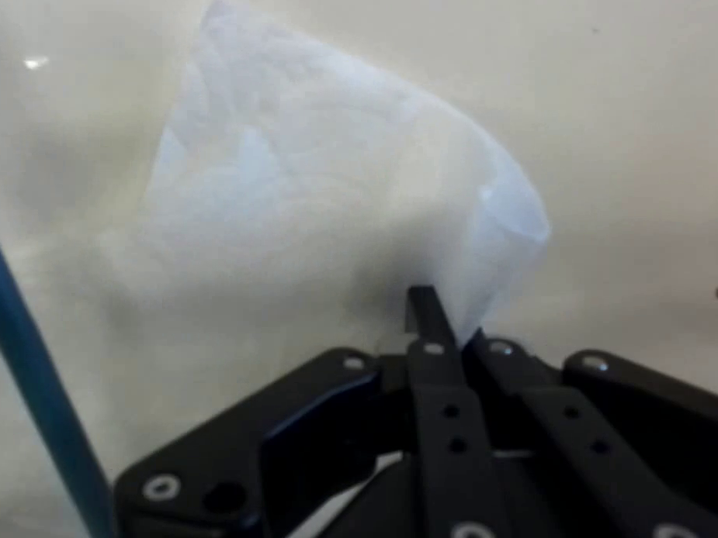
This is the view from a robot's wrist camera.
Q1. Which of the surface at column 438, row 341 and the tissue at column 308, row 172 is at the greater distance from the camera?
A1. the tissue at column 308, row 172

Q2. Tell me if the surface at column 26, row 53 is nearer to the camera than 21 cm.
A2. yes

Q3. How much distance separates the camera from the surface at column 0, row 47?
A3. 12.8 cm

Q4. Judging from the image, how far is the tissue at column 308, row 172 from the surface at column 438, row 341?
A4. 5.7 cm

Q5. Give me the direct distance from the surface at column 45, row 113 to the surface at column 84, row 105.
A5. 1.0 cm

